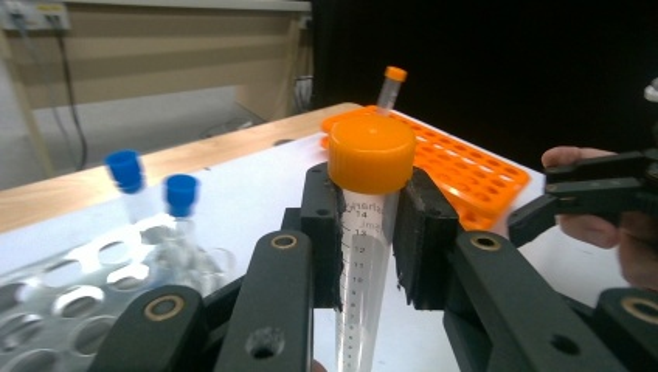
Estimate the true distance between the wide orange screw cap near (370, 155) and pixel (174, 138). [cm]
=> 190.9
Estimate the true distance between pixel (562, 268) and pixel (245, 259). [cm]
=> 31.5
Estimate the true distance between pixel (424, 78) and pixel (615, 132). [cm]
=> 59.1
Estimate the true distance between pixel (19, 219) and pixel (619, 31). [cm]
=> 114.0
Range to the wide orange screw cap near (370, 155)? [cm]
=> 8.4
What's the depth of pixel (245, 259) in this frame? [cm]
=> 29.2
